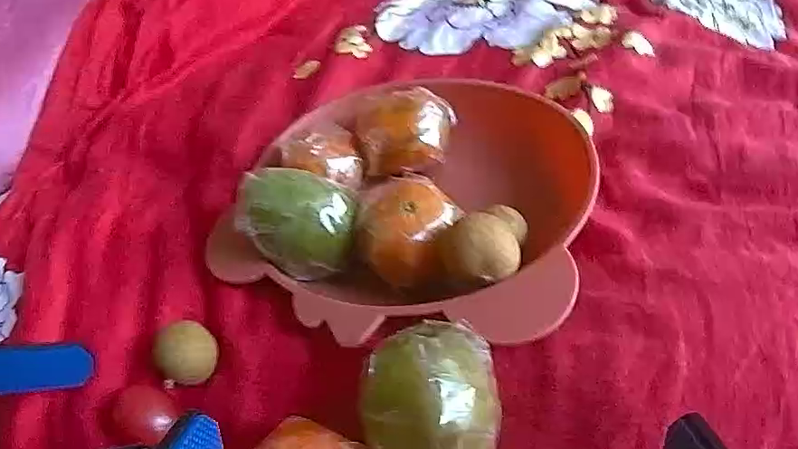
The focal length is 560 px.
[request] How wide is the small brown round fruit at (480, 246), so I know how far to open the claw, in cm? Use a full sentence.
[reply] The width across the small brown round fruit at (480, 246) works out to 2.6 cm.
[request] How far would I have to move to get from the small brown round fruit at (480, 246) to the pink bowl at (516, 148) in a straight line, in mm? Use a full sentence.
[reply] The 3D distance between the small brown round fruit at (480, 246) and the pink bowl at (516, 148) comes to 78 mm.
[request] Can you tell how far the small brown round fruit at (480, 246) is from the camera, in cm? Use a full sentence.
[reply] Along the camera's viewing axis, the small brown round fruit at (480, 246) is 18.8 cm out.
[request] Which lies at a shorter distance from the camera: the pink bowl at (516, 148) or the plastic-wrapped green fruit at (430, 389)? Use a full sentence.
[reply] Between the pink bowl at (516, 148) and the plastic-wrapped green fruit at (430, 389), the one more in the foreground is the plastic-wrapped green fruit.
